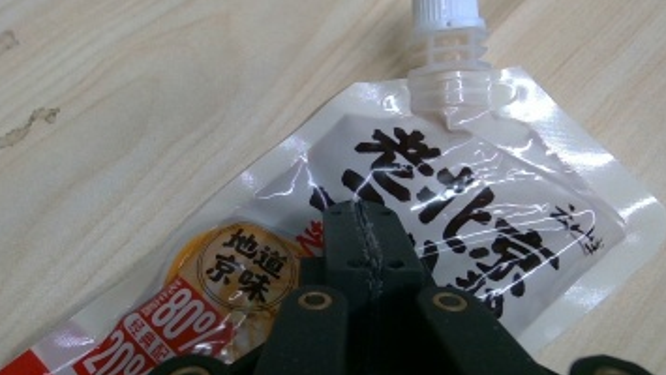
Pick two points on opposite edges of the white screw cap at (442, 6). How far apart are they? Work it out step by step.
Actual size ~ 1.7 cm
Opposite edges: (413, 9), (476, 3)
Apparent size = sqrt((476 - 413)**2 + (9 - 3)**2) = 63 px
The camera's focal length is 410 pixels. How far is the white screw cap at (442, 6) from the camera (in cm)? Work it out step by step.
Distance = focal length * actual size / apparent size = 410 * 1.7 / 63 = 11.1 cm
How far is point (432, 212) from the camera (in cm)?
10.1
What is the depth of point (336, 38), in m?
0.131
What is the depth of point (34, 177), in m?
0.111
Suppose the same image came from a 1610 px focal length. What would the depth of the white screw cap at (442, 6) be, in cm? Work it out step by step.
Distance = focal length * actual size / apparent size = 1610 * 1.7 / 63 = 43.4 cm
